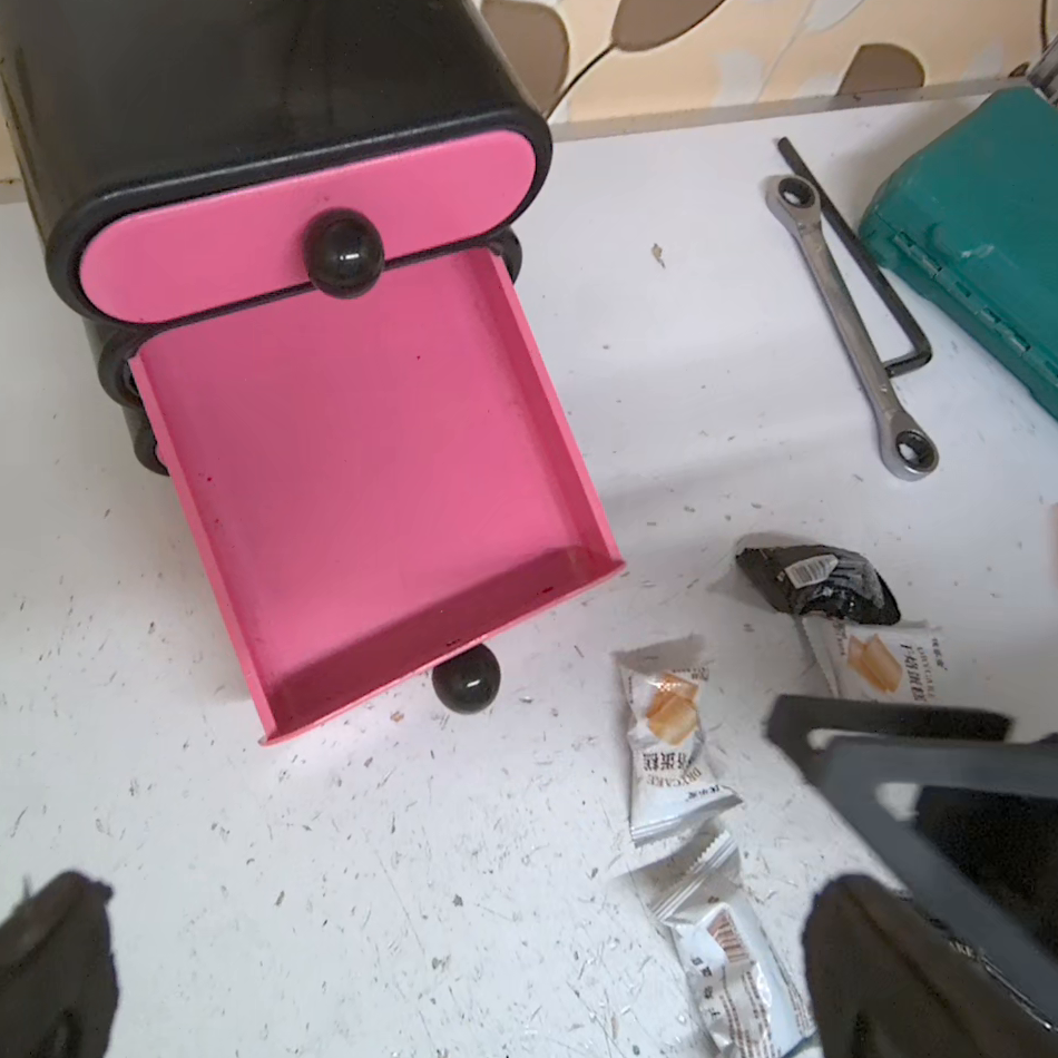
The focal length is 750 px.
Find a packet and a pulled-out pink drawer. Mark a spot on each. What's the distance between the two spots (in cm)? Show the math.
Packet: at (754, 1012), depth ~ 31.7 cm
Pulled-out pink drawer: at (369, 451), depth ~ 35.3 cm
Difference in the image plane ~ 28.1 cm
Depth difference = 35.3 - 31.7 = 3.6 cm
Distance = sqrt(difference in the image plane**2 + depth difference**2) = sqrt(28.1**2 + 3.6**2) = 28.3 cm
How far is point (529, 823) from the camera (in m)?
0.354
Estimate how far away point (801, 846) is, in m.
0.369
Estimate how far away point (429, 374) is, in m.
0.367
